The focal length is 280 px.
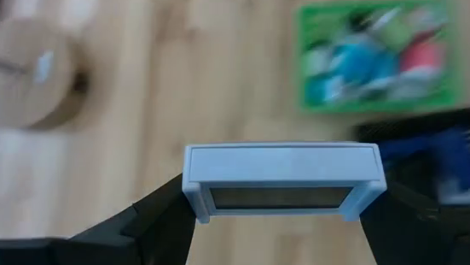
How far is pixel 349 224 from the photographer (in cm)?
30.0

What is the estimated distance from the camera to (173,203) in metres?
0.08

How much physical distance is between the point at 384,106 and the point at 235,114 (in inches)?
6.41

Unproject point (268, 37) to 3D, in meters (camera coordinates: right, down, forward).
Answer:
(0.041, -0.116, 0.338)

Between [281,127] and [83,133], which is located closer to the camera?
[281,127]

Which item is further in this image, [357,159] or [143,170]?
[143,170]

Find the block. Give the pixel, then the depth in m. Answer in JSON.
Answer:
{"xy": [281, 179], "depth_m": 0.079}

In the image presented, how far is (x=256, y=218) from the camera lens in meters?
0.32

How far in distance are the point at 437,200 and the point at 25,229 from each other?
47.8 centimetres

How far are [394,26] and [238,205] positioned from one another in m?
0.26

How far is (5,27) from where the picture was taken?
352 millimetres

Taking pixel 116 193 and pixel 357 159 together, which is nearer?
pixel 357 159

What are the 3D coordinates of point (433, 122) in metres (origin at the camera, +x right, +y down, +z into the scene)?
(0.197, -0.010, 0.261)

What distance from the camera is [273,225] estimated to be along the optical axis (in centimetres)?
31.2

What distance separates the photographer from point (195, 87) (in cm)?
34.5

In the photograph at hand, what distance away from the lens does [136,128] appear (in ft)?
1.15

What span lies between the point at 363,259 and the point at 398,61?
0.699ft

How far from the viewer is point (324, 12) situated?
281 millimetres
